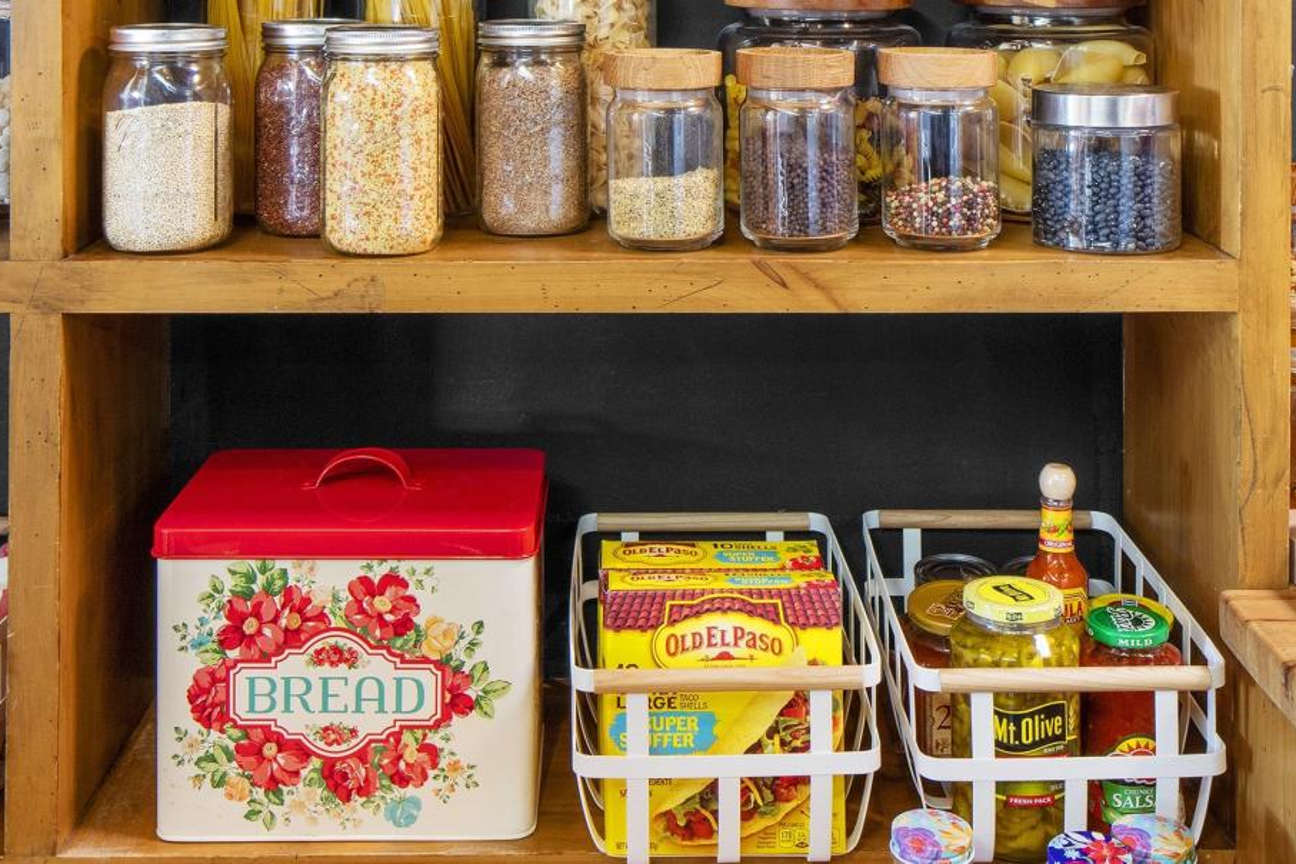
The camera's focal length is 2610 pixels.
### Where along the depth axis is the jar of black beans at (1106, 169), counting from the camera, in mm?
1898 millimetres from the camera.

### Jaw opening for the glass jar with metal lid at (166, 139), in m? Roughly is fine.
It measures about 0.09 metres.

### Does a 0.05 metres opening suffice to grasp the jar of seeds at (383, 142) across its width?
No.

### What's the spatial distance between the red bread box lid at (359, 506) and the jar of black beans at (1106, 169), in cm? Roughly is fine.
Estimated: 60 centimetres.

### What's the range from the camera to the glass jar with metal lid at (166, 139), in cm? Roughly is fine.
It's about 187 centimetres away.

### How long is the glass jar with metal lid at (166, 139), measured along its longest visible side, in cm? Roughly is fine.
About 16 centimetres.

